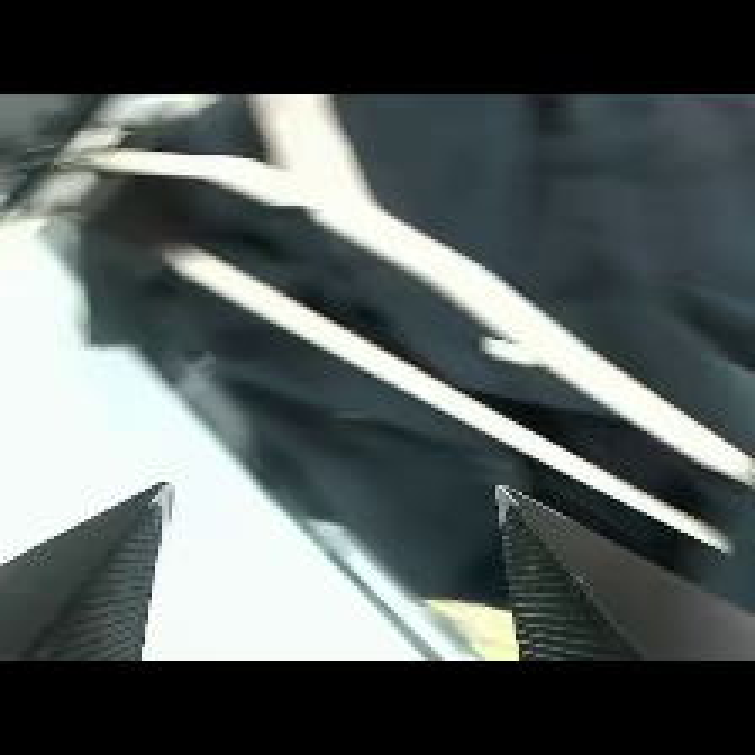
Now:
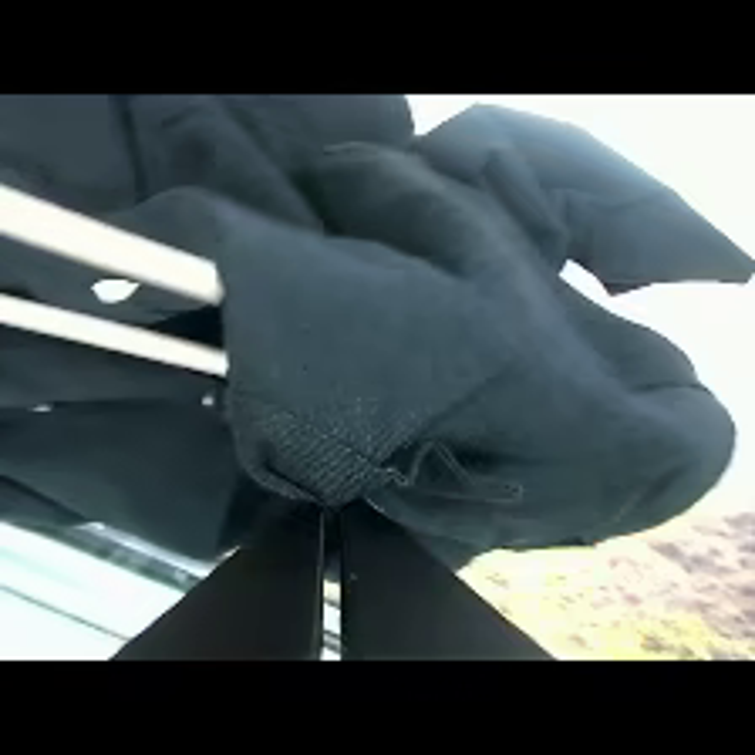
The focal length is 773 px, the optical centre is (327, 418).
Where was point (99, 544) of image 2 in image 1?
[321, 540]
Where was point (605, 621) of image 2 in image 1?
out of view
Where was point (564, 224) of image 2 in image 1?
out of view
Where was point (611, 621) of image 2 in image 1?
out of view
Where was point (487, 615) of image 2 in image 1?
on the gripper
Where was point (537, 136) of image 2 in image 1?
out of view
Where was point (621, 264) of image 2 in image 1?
out of view
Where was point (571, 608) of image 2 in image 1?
out of view
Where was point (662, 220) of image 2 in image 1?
out of view
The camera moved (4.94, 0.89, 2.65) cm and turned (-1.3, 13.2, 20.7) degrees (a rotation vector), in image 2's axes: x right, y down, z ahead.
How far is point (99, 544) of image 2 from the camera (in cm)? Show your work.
In image 1: (321, 540)
Lens distortion: small
Corrected for the turn = (321, 540) rotated by (1.3, -13.2, -20.7) degrees = (186, 551)
Parallax in x = 186 - 99 = 87 px
Pixels from centre = 186 - 327 = -141 px
Depth = (focal length * move right - pixels from centre * move ahead) / parallax = (773 * 4.94 - (-141) * 2.65) / 87 = (3818.62 - (-373.65)) / 87 = 4192.27 / 87 = 48.2 cm
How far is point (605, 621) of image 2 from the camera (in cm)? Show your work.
In image 1: out of view, so can't triangulate
Estimated depth ~ 53.4 cm
